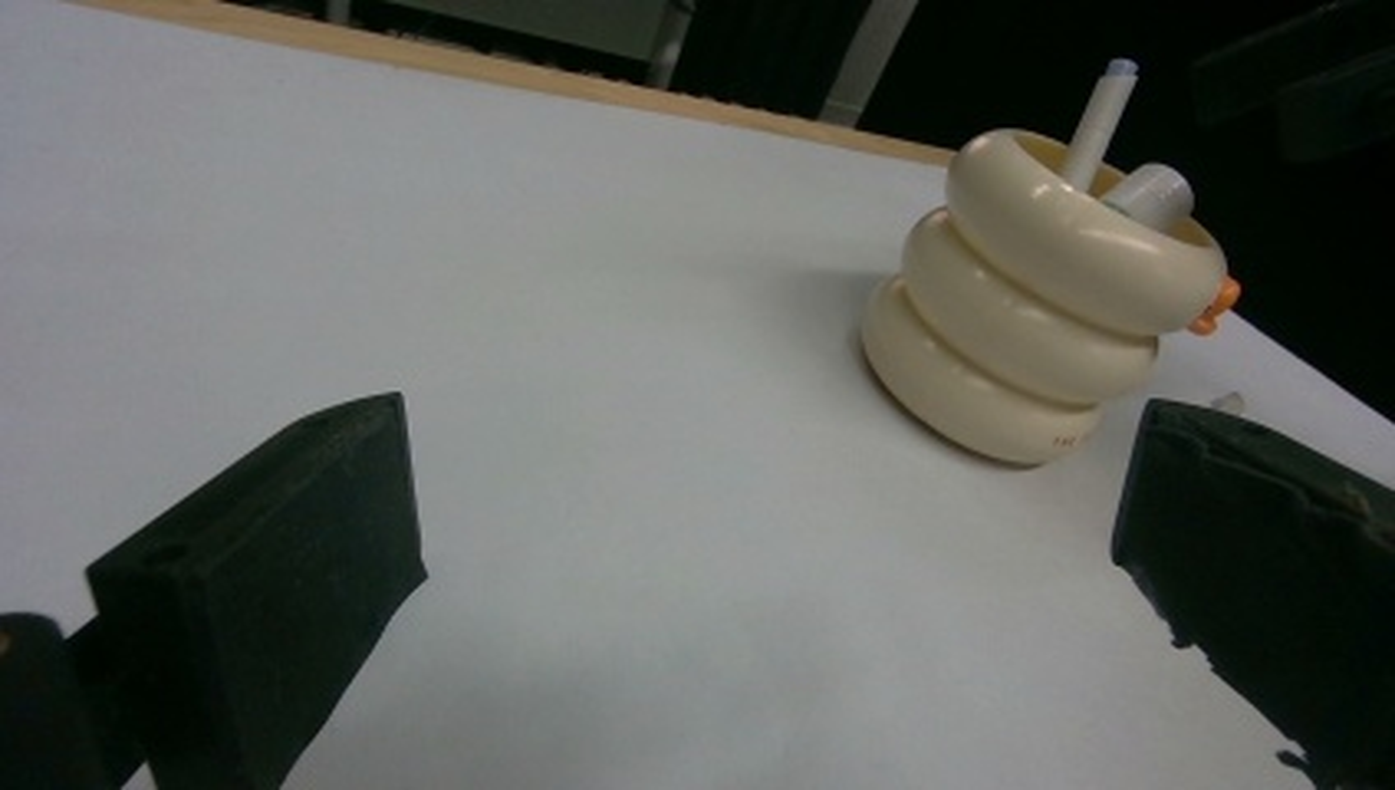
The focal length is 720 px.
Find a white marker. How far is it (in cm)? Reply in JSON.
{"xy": [1100, 116], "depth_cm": 26.0}
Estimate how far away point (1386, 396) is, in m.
0.750
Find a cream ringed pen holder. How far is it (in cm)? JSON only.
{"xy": [1038, 291], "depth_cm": 23.7}
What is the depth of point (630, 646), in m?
0.164
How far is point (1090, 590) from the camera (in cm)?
24.1
